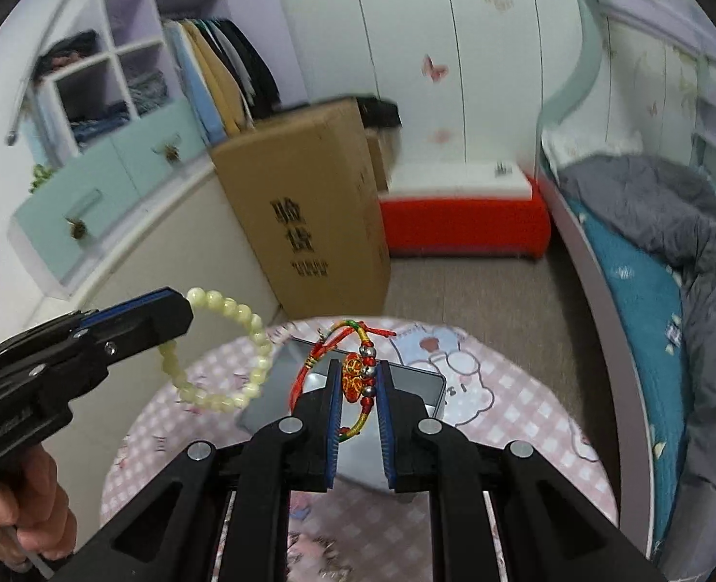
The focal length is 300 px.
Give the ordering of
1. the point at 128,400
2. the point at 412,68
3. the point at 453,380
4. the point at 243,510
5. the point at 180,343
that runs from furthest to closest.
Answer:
1. the point at 412,68
2. the point at 180,343
3. the point at 128,400
4. the point at 453,380
5. the point at 243,510

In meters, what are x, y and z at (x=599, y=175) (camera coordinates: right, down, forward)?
(0.947, -0.457, 0.819)

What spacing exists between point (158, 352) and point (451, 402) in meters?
0.79

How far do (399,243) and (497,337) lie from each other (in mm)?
611

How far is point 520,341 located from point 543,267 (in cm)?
47.6

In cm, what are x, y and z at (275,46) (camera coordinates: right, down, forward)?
(-37.6, -112.7, 99.1)

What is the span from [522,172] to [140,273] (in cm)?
165.3

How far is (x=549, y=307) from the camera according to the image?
1.10 metres

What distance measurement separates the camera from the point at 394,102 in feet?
3.96

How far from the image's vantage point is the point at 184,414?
0.29 m

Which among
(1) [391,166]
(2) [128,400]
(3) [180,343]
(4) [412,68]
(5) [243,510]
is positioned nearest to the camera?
(5) [243,510]

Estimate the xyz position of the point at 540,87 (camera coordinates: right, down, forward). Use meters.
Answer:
(0.839, -0.943, 0.940)

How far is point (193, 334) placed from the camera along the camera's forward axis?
84.0 cm

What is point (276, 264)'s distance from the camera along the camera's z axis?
112.6cm

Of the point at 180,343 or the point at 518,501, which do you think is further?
the point at 180,343

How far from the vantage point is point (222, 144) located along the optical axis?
86.0 cm

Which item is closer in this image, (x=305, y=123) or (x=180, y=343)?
(x=305, y=123)

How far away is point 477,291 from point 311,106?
1.12 meters

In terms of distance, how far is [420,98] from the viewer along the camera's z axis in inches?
45.83

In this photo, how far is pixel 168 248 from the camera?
2.426 ft

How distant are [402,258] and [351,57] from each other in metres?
1.04

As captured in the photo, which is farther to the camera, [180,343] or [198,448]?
[180,343]

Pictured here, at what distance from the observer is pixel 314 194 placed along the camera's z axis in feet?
2.85
